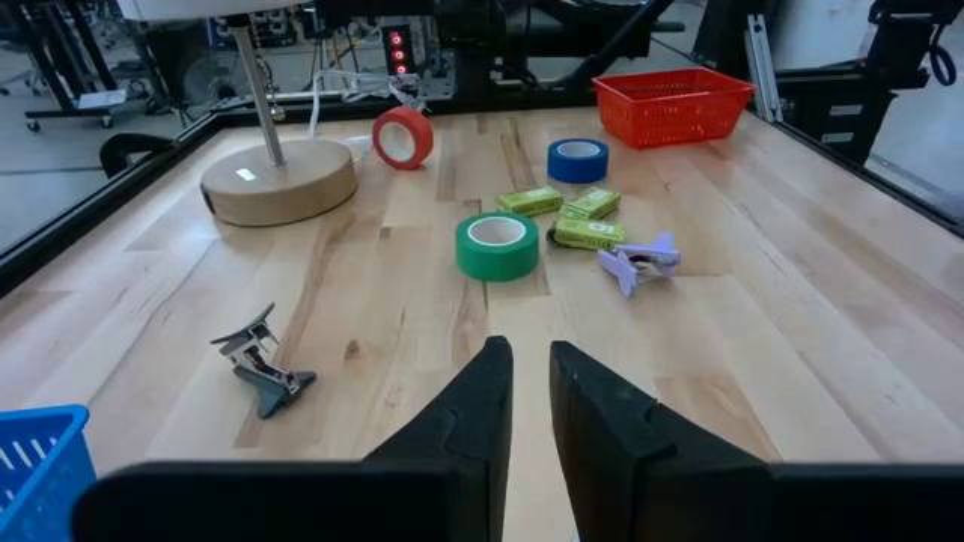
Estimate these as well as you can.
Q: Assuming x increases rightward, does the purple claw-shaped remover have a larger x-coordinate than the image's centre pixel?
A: yes
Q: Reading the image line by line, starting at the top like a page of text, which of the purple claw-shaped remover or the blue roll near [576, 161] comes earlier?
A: the blue roll
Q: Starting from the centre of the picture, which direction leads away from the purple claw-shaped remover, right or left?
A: left
